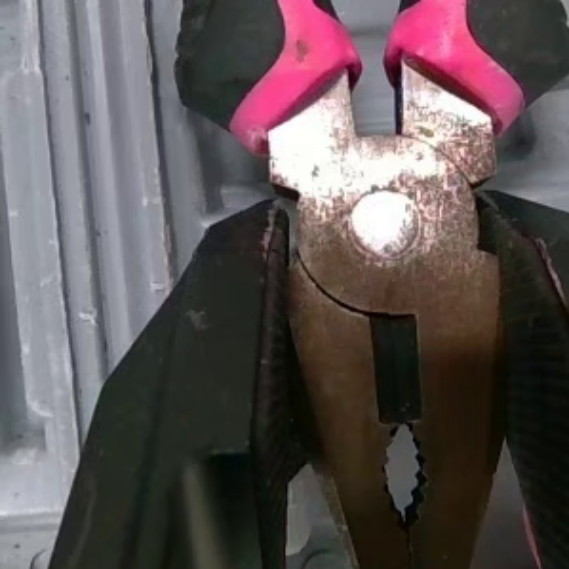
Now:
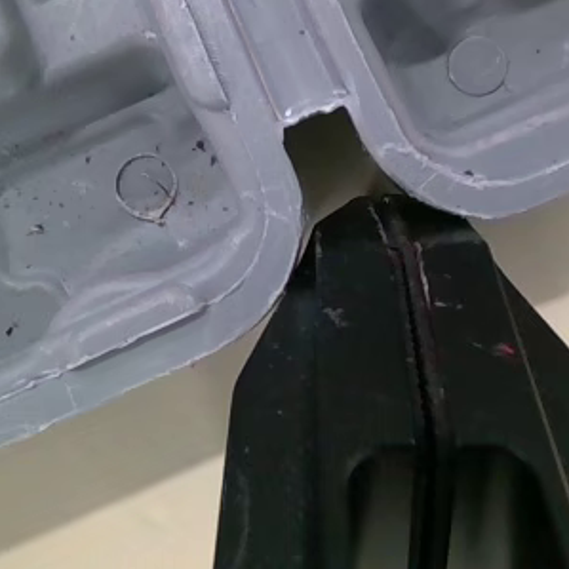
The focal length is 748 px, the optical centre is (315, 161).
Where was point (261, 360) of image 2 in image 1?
on the gripper
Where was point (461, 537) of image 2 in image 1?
on the gripper
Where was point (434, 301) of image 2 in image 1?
on the gripper
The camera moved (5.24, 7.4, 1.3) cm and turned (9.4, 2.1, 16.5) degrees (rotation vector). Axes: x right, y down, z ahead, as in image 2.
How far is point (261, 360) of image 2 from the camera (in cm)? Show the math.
Same point in image 1: it moves with the camera, so can't triangulate
Depth: about 6.7 cm
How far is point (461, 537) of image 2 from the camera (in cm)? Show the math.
Same point in image 1: it moves with the camera, so can't triangulate
Depth: about 6.2 cm
